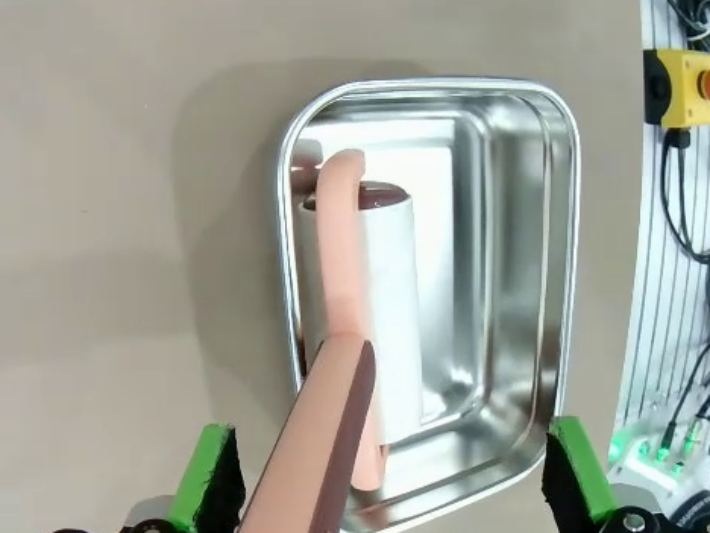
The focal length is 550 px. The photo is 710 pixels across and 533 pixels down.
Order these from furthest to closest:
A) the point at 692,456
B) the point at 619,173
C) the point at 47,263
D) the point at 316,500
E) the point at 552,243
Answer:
the point at 692,456
the point at 619,173
the point at 552,243
the point at 47,263
the point at 316,500

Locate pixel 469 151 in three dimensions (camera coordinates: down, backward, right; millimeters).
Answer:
(-54, -251, 53)

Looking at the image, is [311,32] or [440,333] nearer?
[311,32]

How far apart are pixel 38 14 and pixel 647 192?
559 mm

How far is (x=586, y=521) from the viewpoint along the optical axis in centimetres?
10.0

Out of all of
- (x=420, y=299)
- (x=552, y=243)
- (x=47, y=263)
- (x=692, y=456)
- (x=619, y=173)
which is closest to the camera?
(x=47, y=263)

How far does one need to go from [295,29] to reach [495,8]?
0.333ft

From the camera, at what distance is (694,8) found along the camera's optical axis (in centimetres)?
47.9

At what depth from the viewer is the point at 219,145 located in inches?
8.27

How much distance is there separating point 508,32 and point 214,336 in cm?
19.9

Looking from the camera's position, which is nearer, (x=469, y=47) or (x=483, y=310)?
(x=469, y=47)

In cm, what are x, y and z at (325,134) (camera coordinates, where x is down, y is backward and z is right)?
(-5.4, -22.3, -1.2)

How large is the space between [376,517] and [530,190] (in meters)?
0.160

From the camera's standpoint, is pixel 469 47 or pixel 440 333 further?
pixel 440 333

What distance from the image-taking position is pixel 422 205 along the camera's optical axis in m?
0.252

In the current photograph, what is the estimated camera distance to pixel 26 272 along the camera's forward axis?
190 mm

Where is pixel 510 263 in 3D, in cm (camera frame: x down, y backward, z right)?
(-0.2, -25.7, 7.4)

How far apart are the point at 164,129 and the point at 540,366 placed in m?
0.197

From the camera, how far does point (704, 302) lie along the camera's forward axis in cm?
62.6

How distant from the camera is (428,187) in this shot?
0.251 metres

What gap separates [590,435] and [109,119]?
13.90 inches

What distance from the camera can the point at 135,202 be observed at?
20.2cm

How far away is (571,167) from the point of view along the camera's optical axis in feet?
0.691
